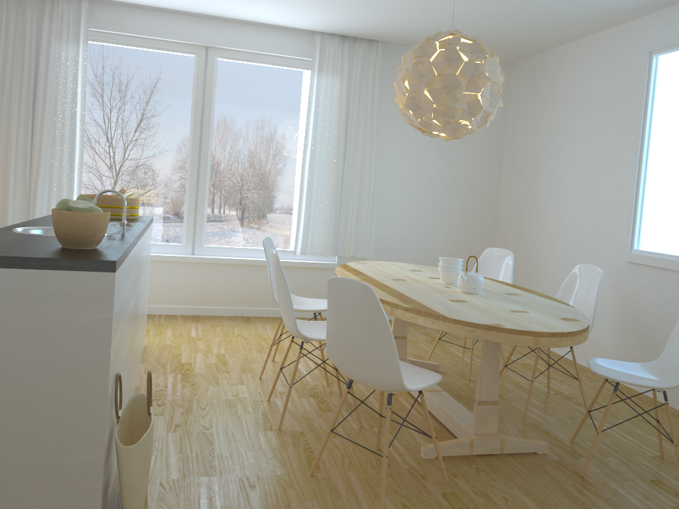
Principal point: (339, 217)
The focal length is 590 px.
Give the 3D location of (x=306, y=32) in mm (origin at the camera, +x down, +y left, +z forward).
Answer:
(-1734, 314, 5506)

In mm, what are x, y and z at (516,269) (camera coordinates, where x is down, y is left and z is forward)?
(508, -1730, 5744)

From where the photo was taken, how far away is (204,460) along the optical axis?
103 inches

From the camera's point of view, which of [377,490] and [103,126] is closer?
[377,490]

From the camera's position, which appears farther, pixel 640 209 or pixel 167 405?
pixel 640 209

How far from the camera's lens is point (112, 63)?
17.0ft

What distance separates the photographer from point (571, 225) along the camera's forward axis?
4.97m

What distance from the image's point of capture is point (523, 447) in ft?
9.60

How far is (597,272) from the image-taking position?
366cm

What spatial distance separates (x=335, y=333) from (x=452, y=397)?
5.20 feet

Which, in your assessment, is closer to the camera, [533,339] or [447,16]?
[533,339]

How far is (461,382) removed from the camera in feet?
13.2

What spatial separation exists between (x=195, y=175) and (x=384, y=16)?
2189mm

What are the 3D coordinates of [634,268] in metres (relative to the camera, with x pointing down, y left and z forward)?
(0.37, -2.14, 4.25)

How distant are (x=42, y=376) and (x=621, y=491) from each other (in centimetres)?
245

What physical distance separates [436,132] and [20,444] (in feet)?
8.37

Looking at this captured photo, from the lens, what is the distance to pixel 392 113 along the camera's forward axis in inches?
227

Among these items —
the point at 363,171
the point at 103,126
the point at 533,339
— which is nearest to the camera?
the point at 533,339

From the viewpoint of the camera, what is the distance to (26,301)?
1.90 m

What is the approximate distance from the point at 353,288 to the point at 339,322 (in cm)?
19

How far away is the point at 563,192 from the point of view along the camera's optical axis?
5.10m

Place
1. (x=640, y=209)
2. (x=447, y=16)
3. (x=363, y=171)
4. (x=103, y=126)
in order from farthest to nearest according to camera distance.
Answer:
(x=363, y=171) → (x=103, y=126) → (x=447, y=16) → (x=640, y=209)

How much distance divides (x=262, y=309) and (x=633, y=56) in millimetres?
3778
